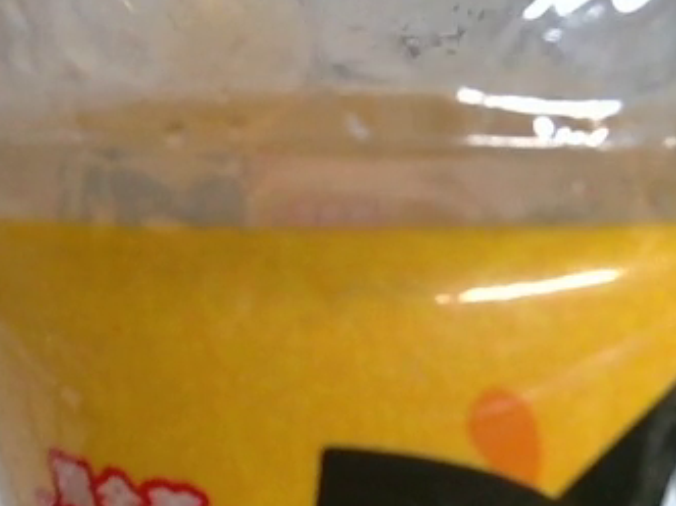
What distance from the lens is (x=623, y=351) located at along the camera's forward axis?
0.037m

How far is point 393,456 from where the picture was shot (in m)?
0.034

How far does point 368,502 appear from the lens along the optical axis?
1.33 inches

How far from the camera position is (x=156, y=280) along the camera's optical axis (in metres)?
0.034

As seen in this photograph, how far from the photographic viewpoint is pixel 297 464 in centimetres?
3.3

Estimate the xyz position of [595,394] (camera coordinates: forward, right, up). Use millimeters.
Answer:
(36, 11, -6)

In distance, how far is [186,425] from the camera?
0.033m

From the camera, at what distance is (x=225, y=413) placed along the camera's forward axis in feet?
0.109

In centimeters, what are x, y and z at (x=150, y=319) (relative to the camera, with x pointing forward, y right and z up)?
(3.3, -0.8, -0.3)

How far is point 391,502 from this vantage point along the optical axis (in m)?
0.034

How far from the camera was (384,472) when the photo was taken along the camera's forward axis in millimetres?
34
